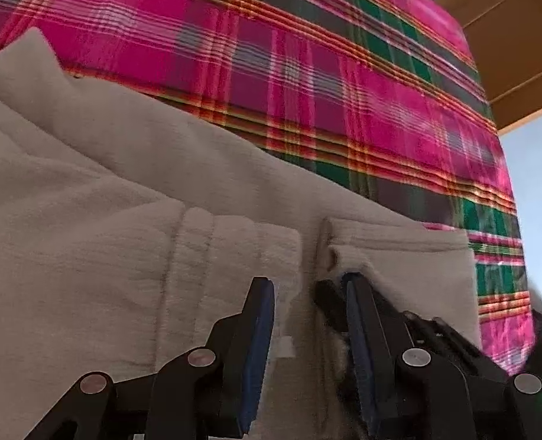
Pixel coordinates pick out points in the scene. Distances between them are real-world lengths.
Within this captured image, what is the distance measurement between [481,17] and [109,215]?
73.91 inches

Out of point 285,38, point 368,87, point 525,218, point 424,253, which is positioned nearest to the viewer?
point 424,253

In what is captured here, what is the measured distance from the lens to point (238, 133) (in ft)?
0.830

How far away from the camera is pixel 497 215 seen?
1.347ft

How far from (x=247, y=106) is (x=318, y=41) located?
0.415ft

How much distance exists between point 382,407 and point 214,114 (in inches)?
8.80

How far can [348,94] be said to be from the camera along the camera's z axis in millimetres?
324

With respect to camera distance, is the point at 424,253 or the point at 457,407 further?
the point at 424,253

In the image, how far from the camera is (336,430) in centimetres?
19.3

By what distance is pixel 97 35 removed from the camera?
0.706ft

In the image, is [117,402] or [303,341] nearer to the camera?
[117,402]

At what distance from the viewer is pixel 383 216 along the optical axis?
26.9 cm

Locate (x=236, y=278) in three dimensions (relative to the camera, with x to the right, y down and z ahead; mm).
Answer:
(-14, 24, 146)

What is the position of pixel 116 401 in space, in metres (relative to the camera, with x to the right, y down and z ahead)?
(-0.036, 0.042, 0.071)

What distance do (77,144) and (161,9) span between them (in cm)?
15.5

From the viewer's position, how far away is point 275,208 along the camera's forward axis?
219 millimetres

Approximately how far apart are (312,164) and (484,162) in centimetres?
29.9

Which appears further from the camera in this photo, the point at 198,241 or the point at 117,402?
the point at 198,241

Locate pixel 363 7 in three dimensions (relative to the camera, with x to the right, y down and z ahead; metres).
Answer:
(0.112, -0.269, 0.394)

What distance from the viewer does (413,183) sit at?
33.6 cm

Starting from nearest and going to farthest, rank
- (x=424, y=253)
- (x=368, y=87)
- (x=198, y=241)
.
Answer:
1. (x=198, y=241)
2. (x=424, y=253)
3. (x=368, y=87)

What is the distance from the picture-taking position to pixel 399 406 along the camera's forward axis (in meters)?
0.064

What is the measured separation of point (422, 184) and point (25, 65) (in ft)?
1.139
